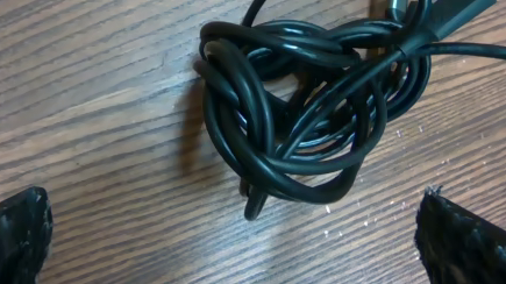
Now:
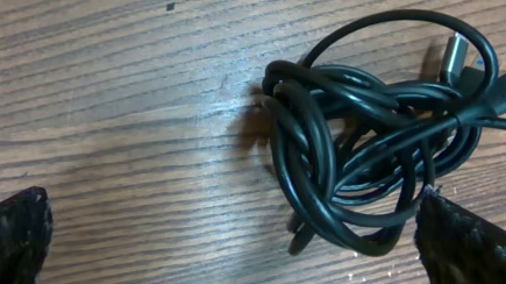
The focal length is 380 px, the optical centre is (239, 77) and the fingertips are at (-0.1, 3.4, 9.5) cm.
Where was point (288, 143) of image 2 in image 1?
[219, 103]
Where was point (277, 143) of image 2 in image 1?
[208, 106]
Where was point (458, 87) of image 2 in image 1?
[403, 21]
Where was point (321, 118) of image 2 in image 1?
[251, 71]
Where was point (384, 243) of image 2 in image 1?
[339, 187]
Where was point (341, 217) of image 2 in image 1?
[284, 169]
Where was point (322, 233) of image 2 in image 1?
[267, 189]
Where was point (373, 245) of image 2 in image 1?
[328, 191]
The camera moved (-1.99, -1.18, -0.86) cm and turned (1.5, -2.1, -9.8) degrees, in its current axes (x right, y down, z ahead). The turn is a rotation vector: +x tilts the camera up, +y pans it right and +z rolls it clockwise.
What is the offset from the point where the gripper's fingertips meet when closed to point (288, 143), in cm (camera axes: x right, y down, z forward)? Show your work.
Same point in image 1: (219, 103)
Lens distortion: small
Corrected for the turn = (219, 103) rotated by (-1.5, 2.1, 9.8) degrees = (228, 110)
Shift in x = 228 - 288 = -60 px
Pixels from centre = 228 - 239 = -11 px
Depth = (focal length · move right - pixels from centre · move ahead) / shift = (380 · (-1.99) - (-11) · (-0.86)) / (-60) = (-756.2 - 9.46) / (-60) = -765.66 / (-60) = 12.8 cm
Right of the camera = (x - centre x) · depth / focal length = (288 - 239) · 12.8 / 380 = 1.7 cm
Down from the camera = (y - centre y) · depth / focal length = (143 - 77) · 12.8 / 380 = 2.2 cm
From the fingertips = (right, down, depth) - fingertips = (1.7, 2.2, 12.8) - (-0.1, 3.4, 9.5) = (1.8, -1.2, 3.3) cm
Would the fingertips close on that exact spot? no
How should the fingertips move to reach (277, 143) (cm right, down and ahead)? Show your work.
Same point in image 1: (208, 106)
Lens distortion: small
Corrected for the turn = (208, 106) rotated by (-1.5, 2.1, 9.8) degrees = (217, 111)
Shift in x = 217 - 277 = -60 px
Pixels from centre = 217 - 239 = -22 px
Depth = (focal length · move right - pixels from centre · move ahead) / shift = (380 · (-1.99) - (-22) · (-0.86)) / (-60) = (-756.2 - 18.92) / (-60) = -775.12 / (-60) = 12.9 cm
Right of the camera = (x - centre x) · depth / focal length = (277 - 239) · 12.9 / 380 = 1.3 cm
Down from the camera = (y - centre y) · depth / focal length = (143 - 77) · 12.9 / 380 = 2.2 cm
From the fingertips = (right, down, depth) - fingertips = (1.3, 2.2, 12.9) - (-0.1, 3.4, 9.5) = (1.4, -1.2, 3.4) cm
Would the fingertips close on that exact spot? no
